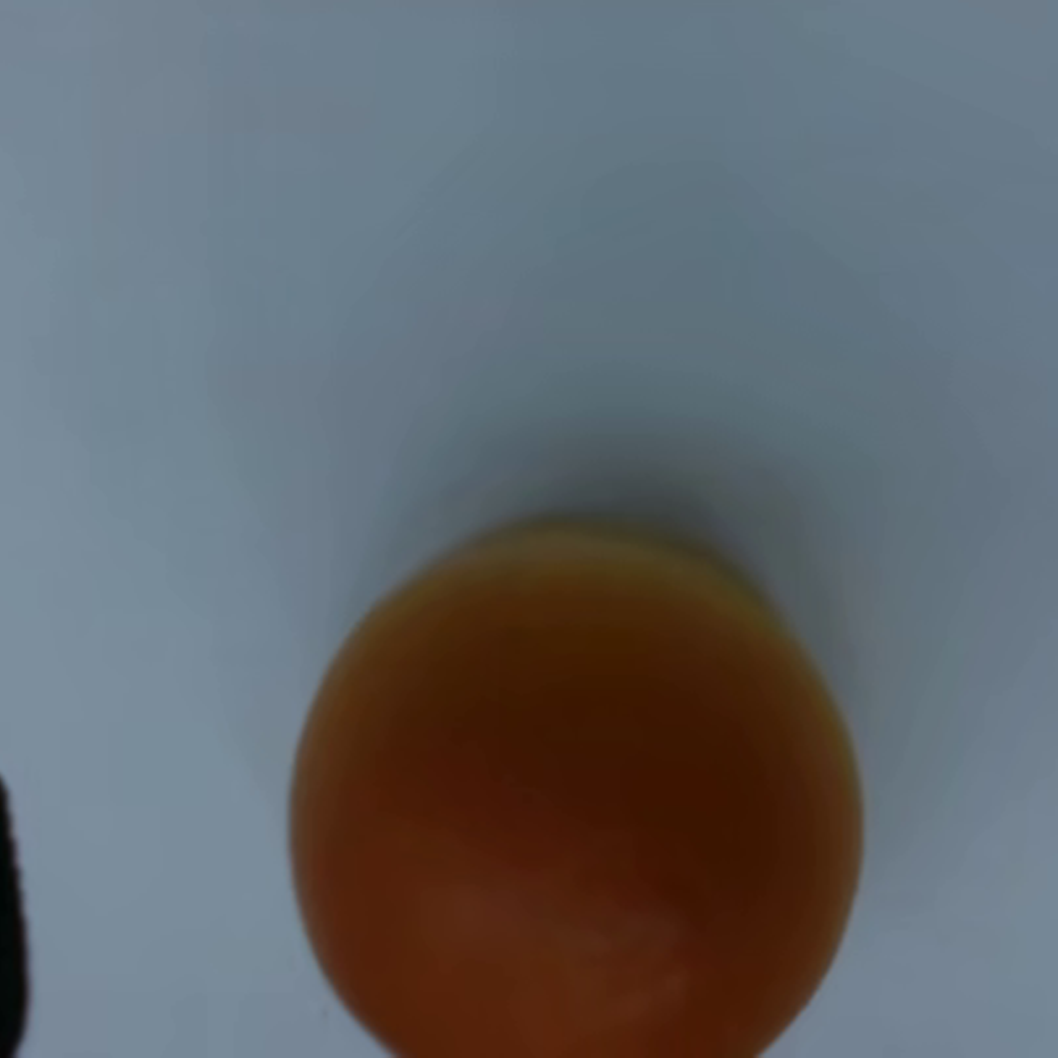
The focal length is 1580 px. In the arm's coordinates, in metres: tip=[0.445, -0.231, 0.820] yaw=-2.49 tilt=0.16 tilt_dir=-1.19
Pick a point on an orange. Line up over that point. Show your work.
Orange: pixel (576, 781)
Where the gripper would land: (549, 543)
Error right in the picture ≈ 0.001 m
Error up in the picture ≈ -0.016 m
Picture right, in the arm's axes = (cos(yaw), sin(yaw)) = (cos(-2.49), sin(-2.49)) = (-0.795, -0.606)
Picture up, in the arm's axes = (-sin(yaw), cos(yaw)) = (0.606, -0.795)
Move = error right × picture right + error up × picture up = 0.001 × (-0.795, -0.606) + (-0.016) × (0.606, -0.795) = (-0.010, 0.012) m
Target = tip + move = (0.445, -0.231) + (-0.010, 0.012) = (0.435, -0.219) m
Length of the move = √((-0.010)² + 0.012²) = 0.016 m
Lined up before moving (within 0.02 m)? 0.016 < 0.02, so yes
